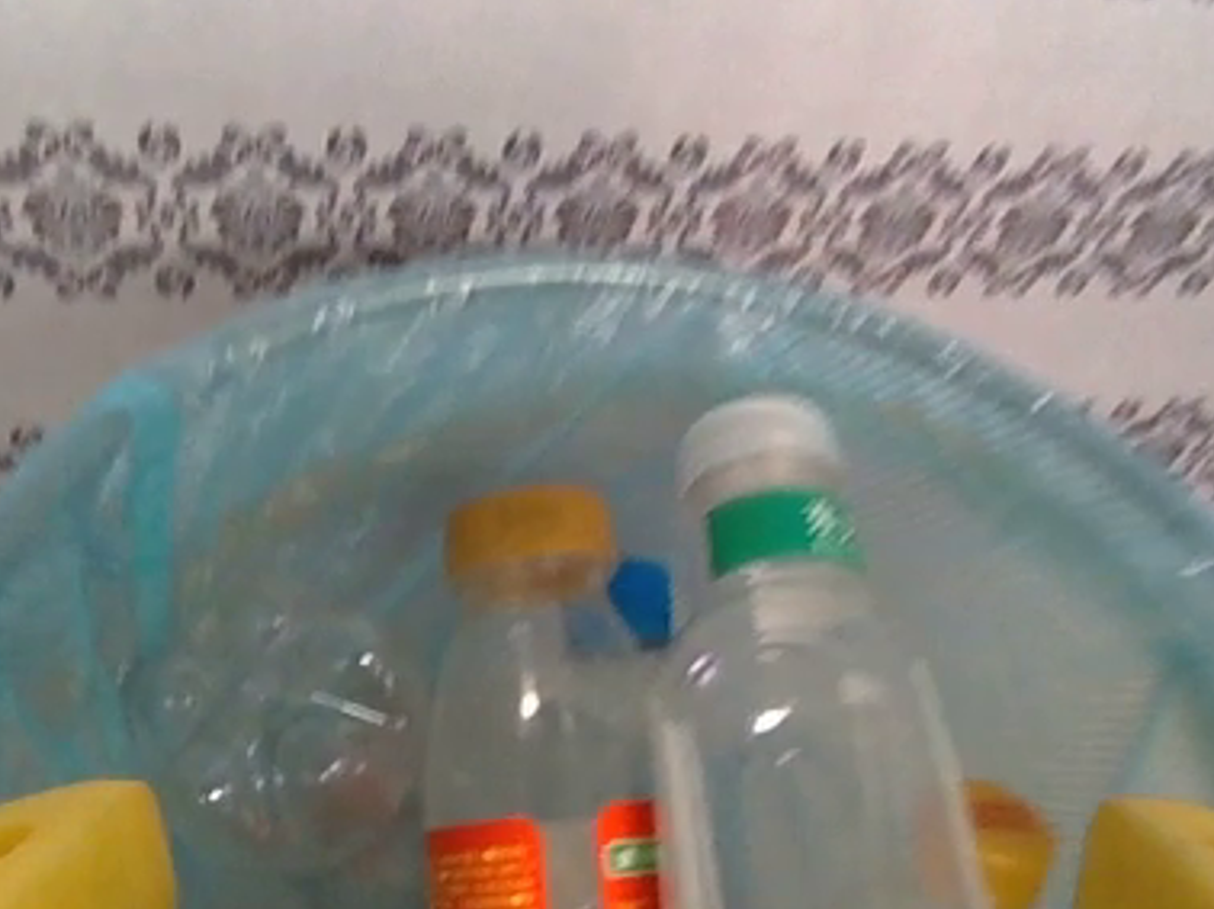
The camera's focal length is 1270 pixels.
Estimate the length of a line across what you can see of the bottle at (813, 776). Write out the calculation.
Real size ~ 5.8 cm
Edge pixels: (659, 787), (954, 766)
Size in the image = sqrt((954 - 659)**2 + (787 - 766)**2) = 296 px
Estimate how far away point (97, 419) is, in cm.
24.2
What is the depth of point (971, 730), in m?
0.30
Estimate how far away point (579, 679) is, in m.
0.28
